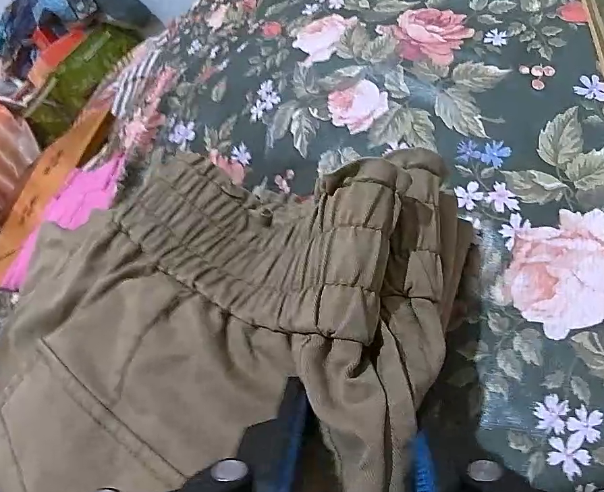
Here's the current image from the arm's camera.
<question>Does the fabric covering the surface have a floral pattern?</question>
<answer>Yes, it is printed with flowers and leaves.</answer>
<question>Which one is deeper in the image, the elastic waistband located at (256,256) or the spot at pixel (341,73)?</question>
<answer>spot at pixel (341,73)</answer>
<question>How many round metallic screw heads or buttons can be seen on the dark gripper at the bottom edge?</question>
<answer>Two.</answer>
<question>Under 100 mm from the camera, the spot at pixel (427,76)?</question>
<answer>nope</answer>
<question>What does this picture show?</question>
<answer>A brownish-olive garment with a gathered elastic waistband lies on a dark green flowered cloth, with a dark gripper at the bottom edge and colorful items in the upper left.</answer>
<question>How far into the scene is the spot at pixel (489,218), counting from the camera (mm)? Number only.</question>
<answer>160</answer>
